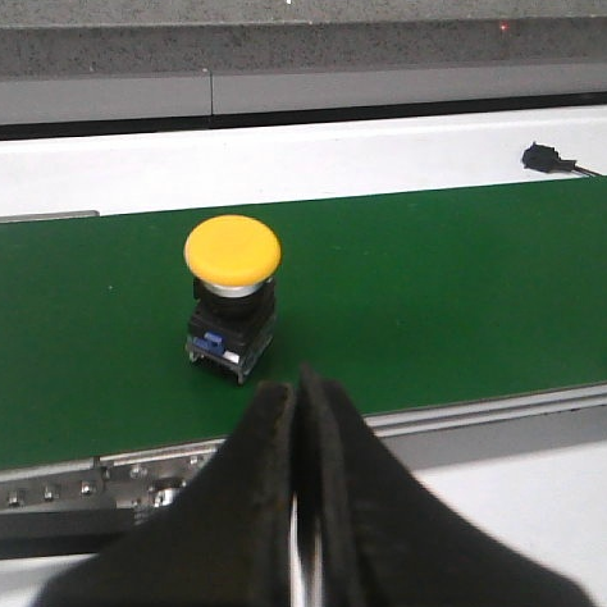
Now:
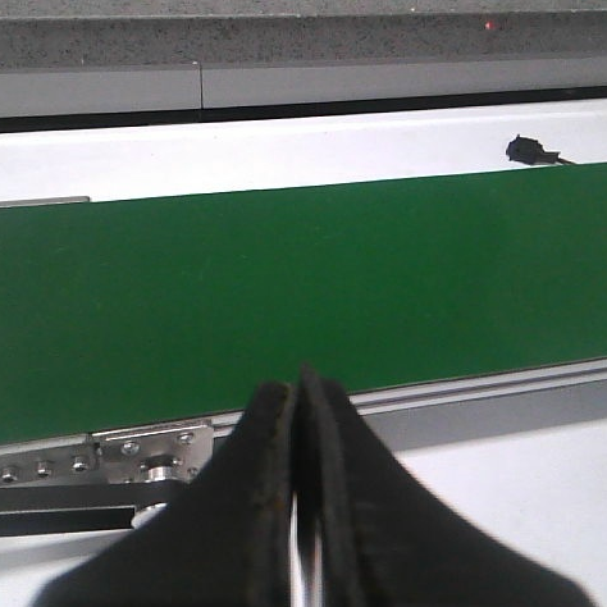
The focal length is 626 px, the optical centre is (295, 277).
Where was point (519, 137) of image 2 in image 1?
[535, 145]
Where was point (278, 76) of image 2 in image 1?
[289, 82]
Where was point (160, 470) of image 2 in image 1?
[169, 493]
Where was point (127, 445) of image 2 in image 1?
[135, 469]
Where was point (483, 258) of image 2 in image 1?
[499, 274]
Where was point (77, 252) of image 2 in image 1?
[85, 268]
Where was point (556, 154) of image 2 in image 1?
[573, 162]
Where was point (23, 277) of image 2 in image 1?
[31, 293]
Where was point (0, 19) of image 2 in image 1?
[9, 27]
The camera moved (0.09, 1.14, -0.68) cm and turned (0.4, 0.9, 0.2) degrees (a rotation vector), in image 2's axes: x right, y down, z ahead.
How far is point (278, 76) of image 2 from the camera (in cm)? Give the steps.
In image 1: (289, 82)
Lens distortion: small
Corrected for the turn = (289, 82) rotated by (-0.4, -0.9, -0.2) degrees = (279, 87)
Parallax in y = 87 − 76 = 11 px
Pixels from centre = 87 − 277 = -190 px
Depth = (focal length × move down − pixels from centre × move ahead) / parallax = (626 × 1.14 − (-190) × (-0.68)) / 11 = (713.64 − 129.2) / 11 = 584.44 / 11 = 53.1 cm
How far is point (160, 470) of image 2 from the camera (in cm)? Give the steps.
In image 1: (169, 493)
Lens distortion: small
Corrected for the turn = (169, 493) rotated by (-0.4, -0.9, -0.2) degrees = (159, 499)
Parallax in y = 499 − 470 = 29 px
Pixels from centre = 499 − 277 = 222 px
Depth = (focal length × move down − pixels from centre × move ahead) / parallax = (626 × 1.14 − 222 × (-0.68)) / 29 = (713.64 − (-150.96)) / 29 = 864.6 / 29 = 29.8 cm
